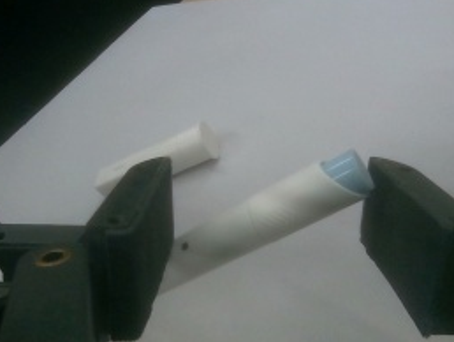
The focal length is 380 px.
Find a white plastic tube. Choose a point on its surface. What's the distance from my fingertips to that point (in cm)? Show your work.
Where the fingertips would meet: pixel (265, 181), depth: about 11.2 cm
White plastic tube: pixel (333, 184), depth: about 8.6 cm
Ahead = object depth - fingertip depth = 8.6 - 11.2 = -2.6 cm
Right of the fingertips: about 1.3 cm
Down from the fingertips: about -0.1 cm
Total distance = sqrt(ahead^2 + right^2 + down^2) = sqrt((-2.6)^2 + 1.3^2 + (-0.1)^2) = 2.9 cm
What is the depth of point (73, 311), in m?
0.053
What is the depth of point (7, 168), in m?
0.396
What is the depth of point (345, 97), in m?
0.244
